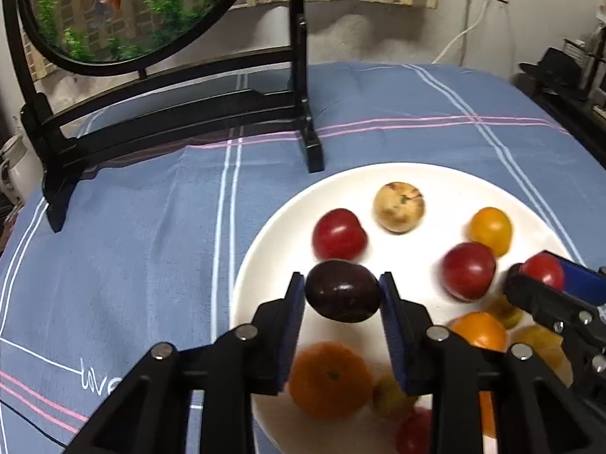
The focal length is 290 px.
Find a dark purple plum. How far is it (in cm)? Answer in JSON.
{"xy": [343, 291], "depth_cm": 10.5}
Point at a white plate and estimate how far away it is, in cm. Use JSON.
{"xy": [266, 246], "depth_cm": 18.5}
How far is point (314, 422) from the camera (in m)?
0.12
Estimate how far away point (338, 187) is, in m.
0.23
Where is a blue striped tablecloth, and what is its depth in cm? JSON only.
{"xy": [146, 237], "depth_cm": 21.1}
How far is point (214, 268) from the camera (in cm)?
20.3
